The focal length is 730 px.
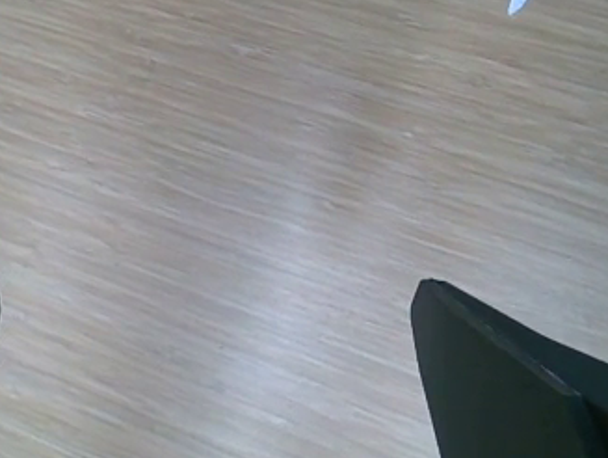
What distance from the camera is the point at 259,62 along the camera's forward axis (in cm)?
40.9

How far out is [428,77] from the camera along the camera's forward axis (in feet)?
1.30

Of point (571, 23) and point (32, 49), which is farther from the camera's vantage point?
point (32, 49)

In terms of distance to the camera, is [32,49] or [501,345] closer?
[501,345]

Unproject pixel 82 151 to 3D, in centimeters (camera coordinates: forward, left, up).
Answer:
(42.9, 13.4, 4.7)

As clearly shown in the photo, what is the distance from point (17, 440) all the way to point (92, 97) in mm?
226

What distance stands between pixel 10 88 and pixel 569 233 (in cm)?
33.3

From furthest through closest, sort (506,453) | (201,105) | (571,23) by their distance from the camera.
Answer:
(201,105) > (571,23) > (506,453)

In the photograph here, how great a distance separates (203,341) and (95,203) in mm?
105

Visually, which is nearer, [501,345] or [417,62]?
[501,345]

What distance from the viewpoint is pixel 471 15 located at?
39.1cm

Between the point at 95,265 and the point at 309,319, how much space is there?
0.13 meters

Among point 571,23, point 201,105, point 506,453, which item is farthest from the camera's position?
point 201,105

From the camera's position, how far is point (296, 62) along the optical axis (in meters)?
0.41

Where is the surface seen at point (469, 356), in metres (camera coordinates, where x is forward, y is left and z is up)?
(0.122, -0.026, -0.020)

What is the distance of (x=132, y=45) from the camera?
41.7 centimetres

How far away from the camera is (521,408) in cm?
10.2

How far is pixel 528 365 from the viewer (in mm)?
100

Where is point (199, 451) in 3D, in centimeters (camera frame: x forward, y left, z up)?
(44.0, 6.3, -13.4)

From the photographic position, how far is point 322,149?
0.41 m

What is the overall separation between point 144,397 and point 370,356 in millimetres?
140

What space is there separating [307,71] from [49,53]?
158 mm

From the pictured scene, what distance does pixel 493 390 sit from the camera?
0.11 meters
